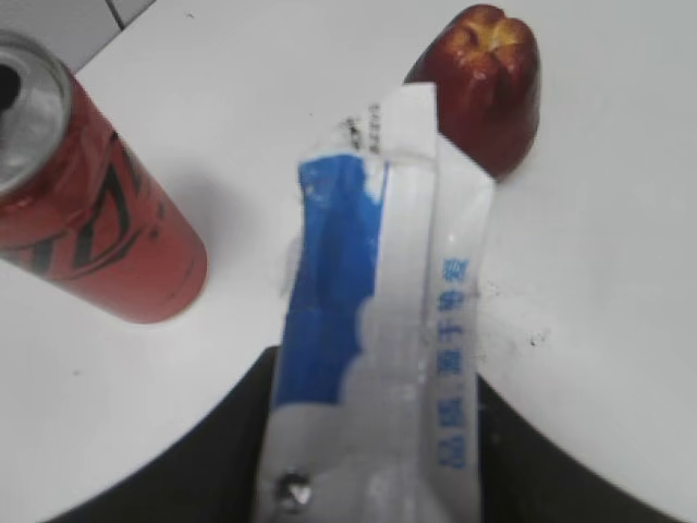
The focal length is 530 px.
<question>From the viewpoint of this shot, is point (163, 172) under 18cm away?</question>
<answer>No</answer>
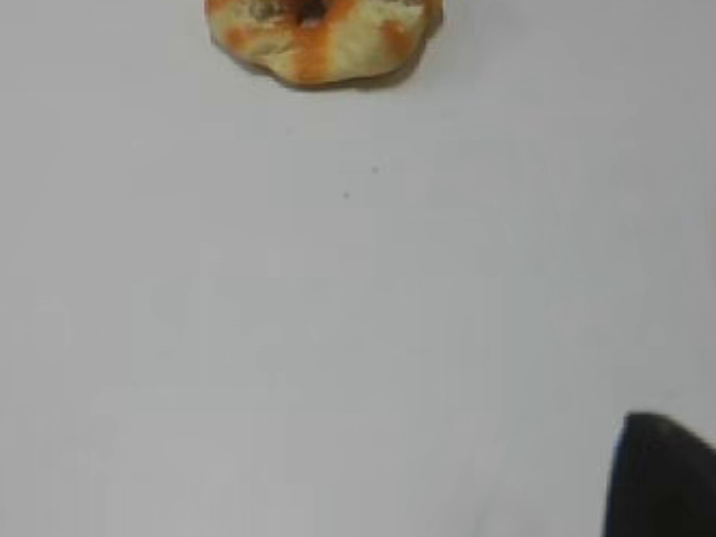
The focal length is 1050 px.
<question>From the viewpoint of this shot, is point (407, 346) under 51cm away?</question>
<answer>Yes</answer>
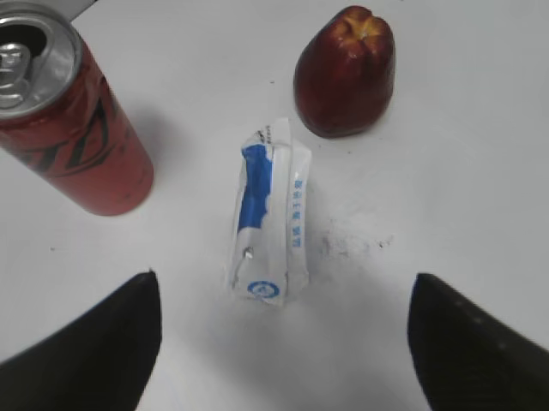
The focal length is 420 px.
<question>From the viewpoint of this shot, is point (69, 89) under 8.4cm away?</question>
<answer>No</answer>
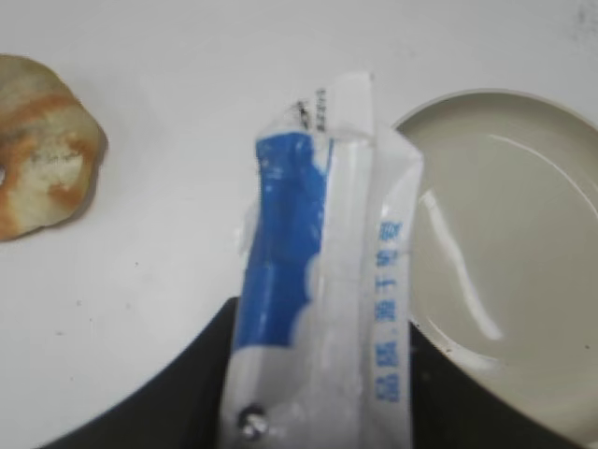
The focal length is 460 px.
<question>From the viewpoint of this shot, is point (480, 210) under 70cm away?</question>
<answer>Yes</answer>
